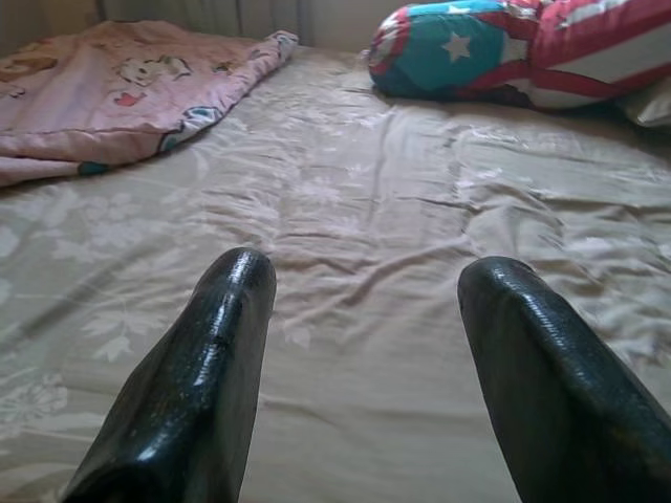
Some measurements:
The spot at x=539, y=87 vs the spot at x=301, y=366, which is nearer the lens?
the spot at x=301, y=366
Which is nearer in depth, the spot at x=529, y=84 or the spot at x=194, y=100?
the spot at x=194, y=100
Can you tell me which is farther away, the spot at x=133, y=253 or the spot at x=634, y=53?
the spot at x=634, y=53
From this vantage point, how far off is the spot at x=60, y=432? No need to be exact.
326 mm
